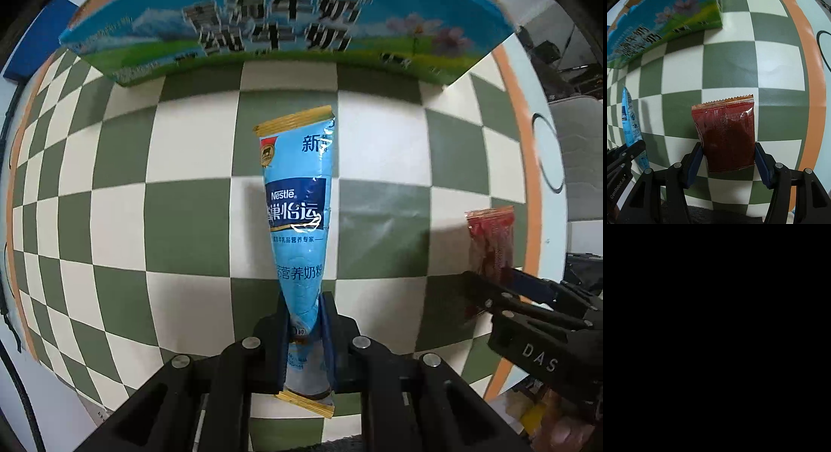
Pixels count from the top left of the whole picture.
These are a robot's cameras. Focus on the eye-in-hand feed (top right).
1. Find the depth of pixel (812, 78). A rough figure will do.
roughly 11 cm
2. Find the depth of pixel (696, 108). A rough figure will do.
roughly 10 cm
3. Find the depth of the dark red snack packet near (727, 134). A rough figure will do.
roughly 10 cm
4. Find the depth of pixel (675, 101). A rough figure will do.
roughly 15 cm
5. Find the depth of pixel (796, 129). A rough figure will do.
roughly 12 cm
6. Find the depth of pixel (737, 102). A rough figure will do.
roughly 10 cm
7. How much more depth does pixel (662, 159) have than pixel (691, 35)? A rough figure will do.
roughly 3 cm
